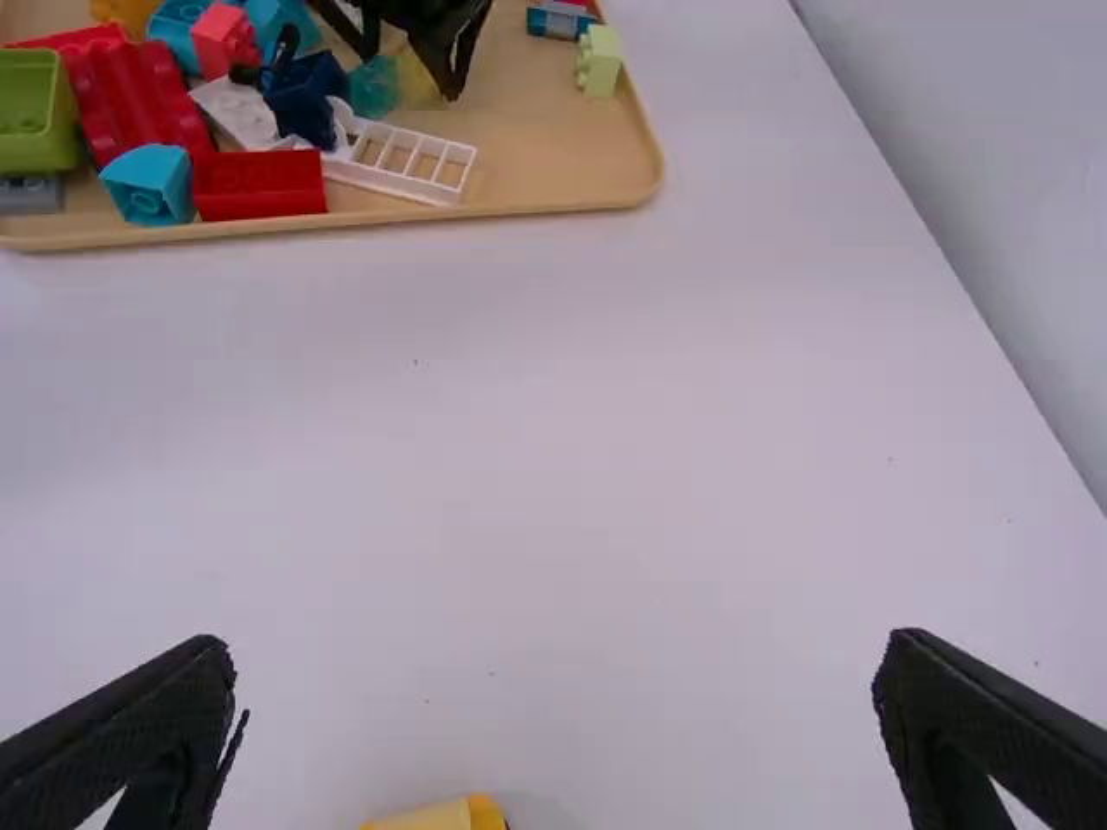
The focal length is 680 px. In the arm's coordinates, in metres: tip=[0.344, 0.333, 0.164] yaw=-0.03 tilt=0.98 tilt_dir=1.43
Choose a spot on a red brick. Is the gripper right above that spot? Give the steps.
Red brick: pixel (260, 185)
Going straight down, the gripper lands at: (483, 758)
Offset right in the picture ≈ -0.131 m
Offset up in the picture ≈ 0.263 m
Picture right, in the arm's axes = (cos(yaw), sin(yaw)) = (cos(-0.03), sin(-0.03)) = (1.000, -0.030)
Picture up, in the arm's axes = (-sin(yaw), cos(yaw)) = (0.030, 1.000)
Move = offset right · picture right + offset up · picture up = -0.131 · (1.000, -0.030) + 0.263 · (0.030, 1.000) = (-0.123, 0.267) m
New position = tip + move = (0.344, 0.333) + (-0.123, 0.267) = (0.221, 0.600) m
Distance to move = √((-0.123)² + 0.267²) = 0.294 m
Lined up (within 0.02 m)? 0.294 ≥ 0.02, so no
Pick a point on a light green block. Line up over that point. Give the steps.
Light green block: pixel (597, 63)
Going straight down, the gripper lands at: (483, 758)
Offset right in the picture ≈ 0.050 m
Offset up in the picture ≈ 0.400 m
Picture right, in the arm's axes = (cos(yaw), sin(yaw)) = (cos(-0.03), sin(-0.03)) = (1.000, -0.030)
Picture up, in the arm's axes = (-sin(yaw), cos(yaw)) = (0.030, 1.000)
Move = offset right · picture right + offset up · picture up = 0.050 · (1.000, -0.030) + 0.400 · (0.030, 1.000) = (0.062, 0.399) m
New position = tip + move = (0.344, 0.333) + (0.062, 0.399) = (0.406, 0.732) m
Distance to move = √(0.062² + 0.399²) = 0.404 m
Lined up before the move (within 0.02 m)? 0.404 ≥ 0.02, so no
